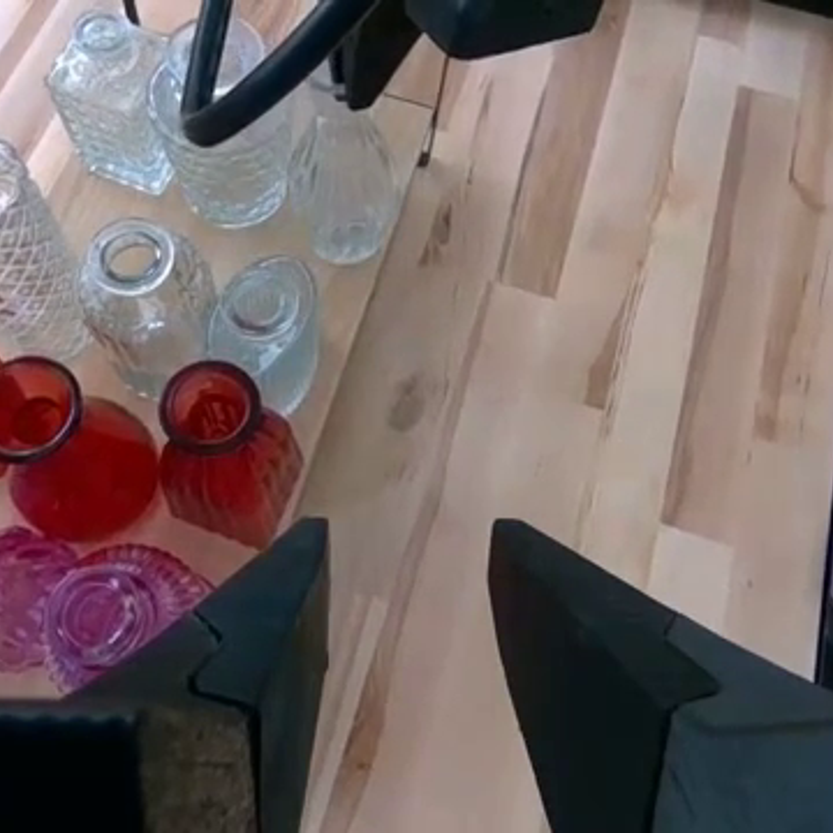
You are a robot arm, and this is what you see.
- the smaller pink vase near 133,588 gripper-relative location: Left: 0.08 m; down: 0.08 m; forward: 0.12 m
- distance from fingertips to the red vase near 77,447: 0.23 m
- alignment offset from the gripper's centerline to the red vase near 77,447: Left: 0.12 m; down: 0.06 m
